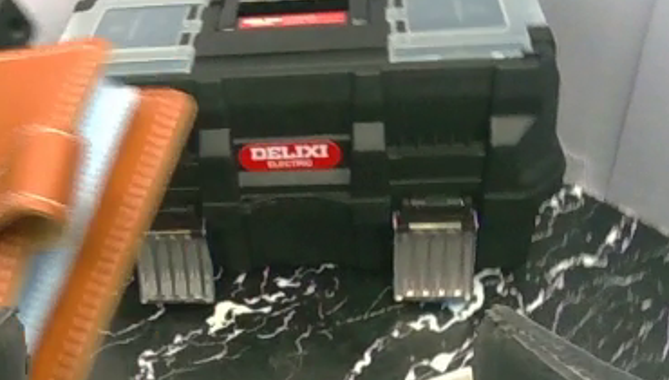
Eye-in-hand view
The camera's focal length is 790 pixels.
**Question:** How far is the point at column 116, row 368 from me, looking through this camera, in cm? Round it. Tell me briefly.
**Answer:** 63 centimeters, roughly.

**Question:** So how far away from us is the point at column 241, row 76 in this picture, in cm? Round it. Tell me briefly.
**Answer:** Looks like 58 centimeters.

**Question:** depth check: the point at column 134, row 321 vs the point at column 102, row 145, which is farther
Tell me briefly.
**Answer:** It would be the point at column 134, row 321.

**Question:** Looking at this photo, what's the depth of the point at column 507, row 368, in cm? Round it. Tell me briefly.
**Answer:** Maybe 13 centimeters.

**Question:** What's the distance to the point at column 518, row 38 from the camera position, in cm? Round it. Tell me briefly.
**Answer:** About 60 centimeters.

